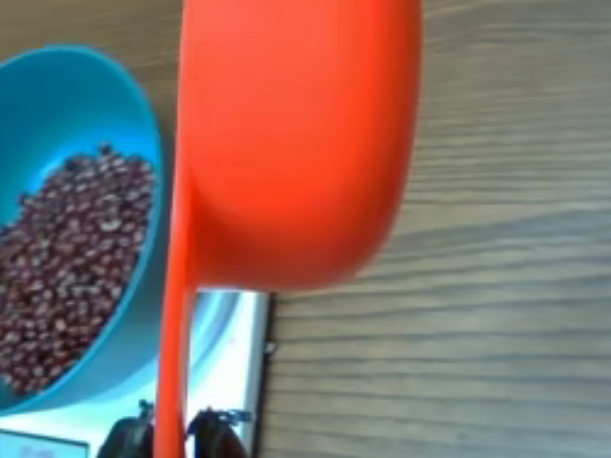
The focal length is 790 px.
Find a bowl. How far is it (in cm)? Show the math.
Pixel: (57, 103)
Edge pixels: (9, 413), (39, 49)
Apparent size = √((39 - 9)² + (413 - 49)²) = 365 px
Physical size ≈ 16.8 cm
Depth = focal length · physical size / apparent size = 790 · 16.8 / 365 = 36.4 cm
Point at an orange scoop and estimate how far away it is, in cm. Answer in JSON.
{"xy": [300, 52], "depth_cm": 9.3}
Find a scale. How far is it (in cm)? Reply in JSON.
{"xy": [40, 444], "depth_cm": 39.6}
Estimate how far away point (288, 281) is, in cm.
10.7
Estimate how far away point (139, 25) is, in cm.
50.1
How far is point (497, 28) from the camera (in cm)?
36.5
